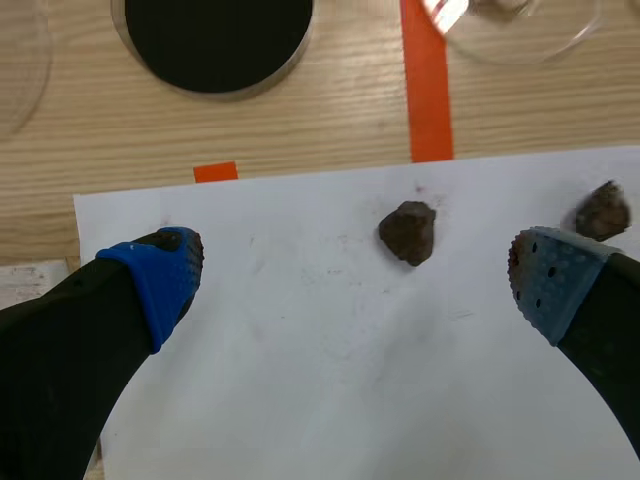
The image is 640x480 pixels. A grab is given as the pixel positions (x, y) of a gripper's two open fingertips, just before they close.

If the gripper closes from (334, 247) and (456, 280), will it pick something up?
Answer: No

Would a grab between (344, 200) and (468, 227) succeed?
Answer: Yes

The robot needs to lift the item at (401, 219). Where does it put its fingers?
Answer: [[342, 228], [466, 234]]

